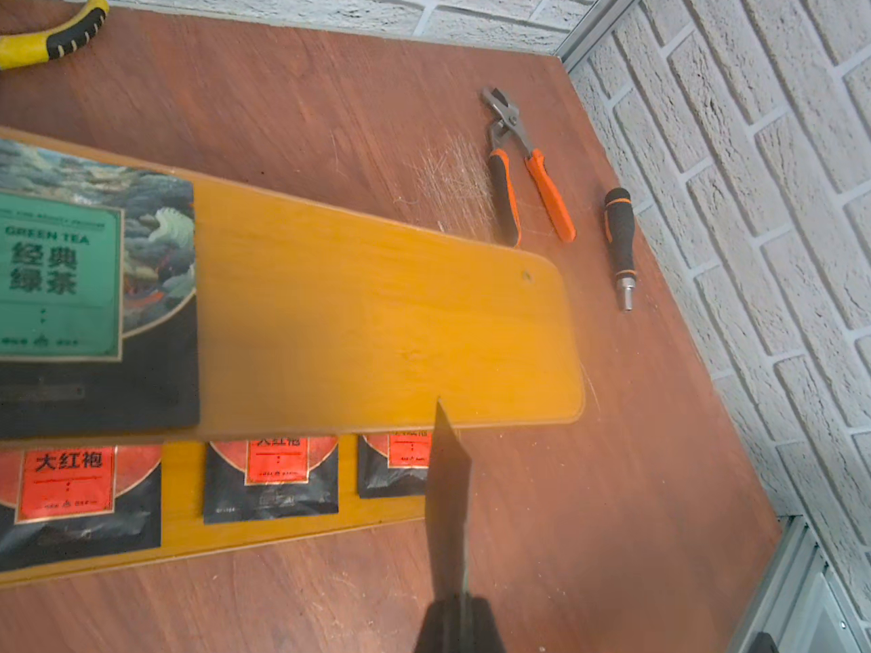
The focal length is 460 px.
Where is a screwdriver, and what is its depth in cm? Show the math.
Pixel: (617, 200)
Endpoints: (616, 187), (628, 311)
Apparent span = sqrt((628 - 616)**2 + (311 - 187)**2) = 125 px
Physical span ~ 15.1 cm
Distance from the camera = focal length * physical span / apparent span = 460 * 15.1 / 125 = 55.6 cm
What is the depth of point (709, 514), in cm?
55.1
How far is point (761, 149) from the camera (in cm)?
56.9
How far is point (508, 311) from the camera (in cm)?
25.0
